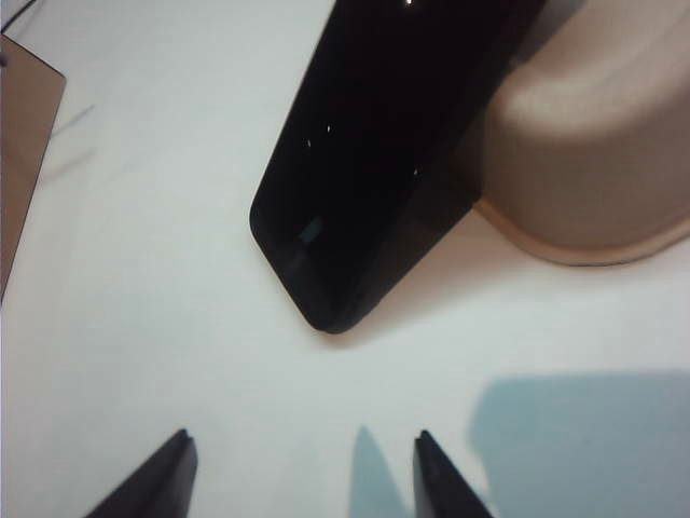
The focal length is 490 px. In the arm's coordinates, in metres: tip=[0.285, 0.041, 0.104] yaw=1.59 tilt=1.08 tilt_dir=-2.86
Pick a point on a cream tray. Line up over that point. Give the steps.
Cream tray: pixel (603, 162)
Where the gripper would land: (435, 475)
Error right in the image ≈ 0.066 m
Error up in the image ≈ 0.078 m
Image right, in the arm's axes = (cos(yaw), sin(yaw)) = (cos(1.59), sin(1.59)) = (-0.019, 1.000)
Image up, in the arm's axes = (-sin(yaw), cos(yaw)) = (-1.000, -0.019)
Move = error right * image right + error up * image up = 0.066 * (-0.019, 1.000) + 0.078 * (-1.000, -0.019) = (-0.079, 0.065) m
Goal = tip + move = (0.285, 0.041) + (-0.079, 0.065) = (0.206, 0.106) m
Length of the move = sqrt((-0.079)^2 + 0.065^2) = 0.102 m
Lined up already (within 0.02 m)? 0.102 >= 0.02, so no
